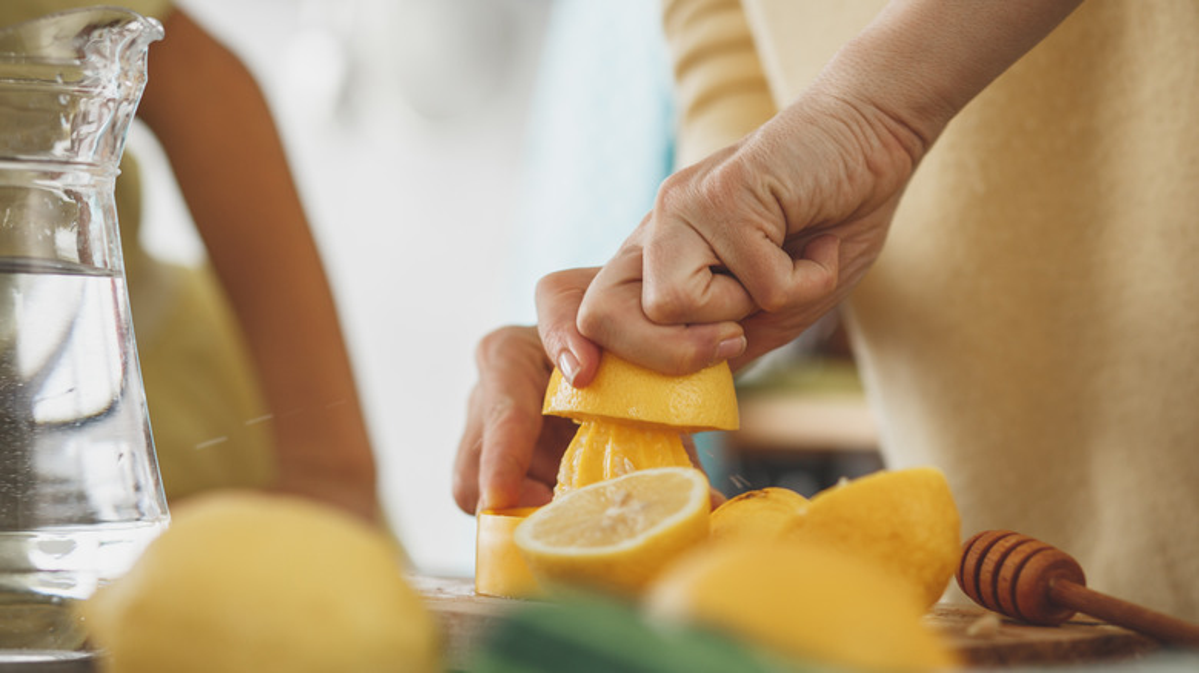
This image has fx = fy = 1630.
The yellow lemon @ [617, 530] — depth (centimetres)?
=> Maybe 46.8 centimetres.
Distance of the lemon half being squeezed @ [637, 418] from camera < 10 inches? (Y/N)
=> N.
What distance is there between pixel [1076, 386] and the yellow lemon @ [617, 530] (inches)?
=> Straight line: 13.3 inches.
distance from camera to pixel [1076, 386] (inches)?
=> 28.7 inches.
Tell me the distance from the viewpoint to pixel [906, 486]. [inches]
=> 18.3 inches or so.
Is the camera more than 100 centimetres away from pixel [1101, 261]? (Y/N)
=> N.
